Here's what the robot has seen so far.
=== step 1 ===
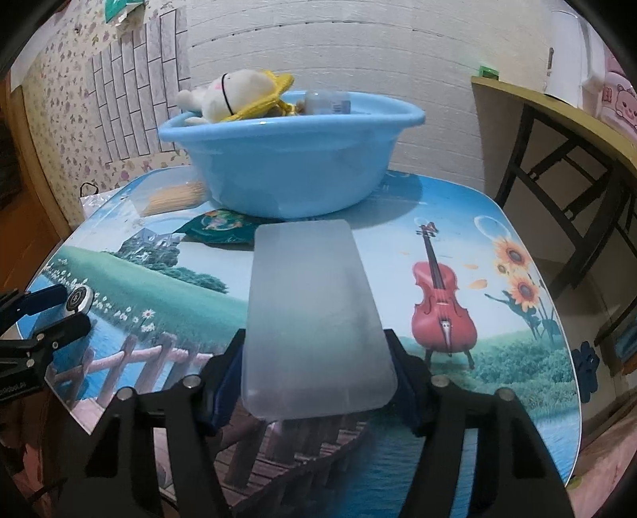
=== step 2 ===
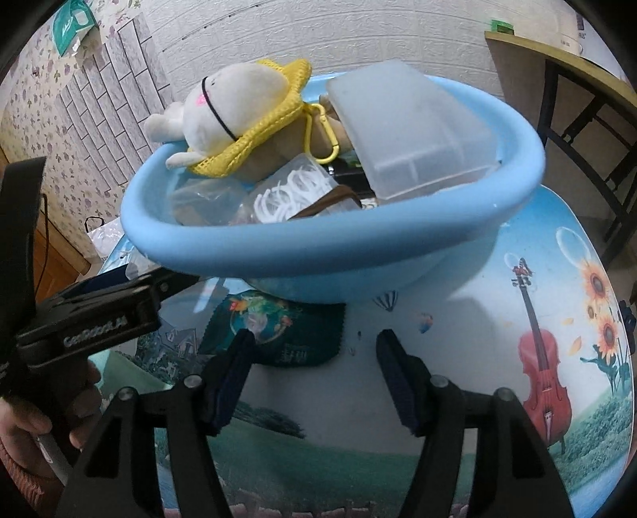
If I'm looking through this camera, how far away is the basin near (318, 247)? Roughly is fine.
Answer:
Close to 0.05 meters.
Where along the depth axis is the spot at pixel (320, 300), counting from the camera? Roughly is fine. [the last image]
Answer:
Somewhere near 0.13 meters.
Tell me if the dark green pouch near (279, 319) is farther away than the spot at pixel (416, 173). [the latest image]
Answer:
yes
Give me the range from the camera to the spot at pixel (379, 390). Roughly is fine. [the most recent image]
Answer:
About 0.11 meters.
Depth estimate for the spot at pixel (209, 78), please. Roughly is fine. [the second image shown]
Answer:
Its depth is about 0.12 meters.
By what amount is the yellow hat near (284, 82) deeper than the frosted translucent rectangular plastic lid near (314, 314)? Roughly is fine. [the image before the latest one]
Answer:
My estimate is 0.09 meters.
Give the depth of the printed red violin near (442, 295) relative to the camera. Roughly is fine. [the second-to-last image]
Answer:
Looks like 0.15 meters.
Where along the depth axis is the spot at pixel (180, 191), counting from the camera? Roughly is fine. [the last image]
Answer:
Around 0.13 meters.
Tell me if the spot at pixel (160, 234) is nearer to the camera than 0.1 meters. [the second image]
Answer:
yes
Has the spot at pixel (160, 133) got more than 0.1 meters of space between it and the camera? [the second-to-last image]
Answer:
yes
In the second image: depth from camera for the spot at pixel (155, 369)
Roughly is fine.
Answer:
Its depth is about 0.14 meters.
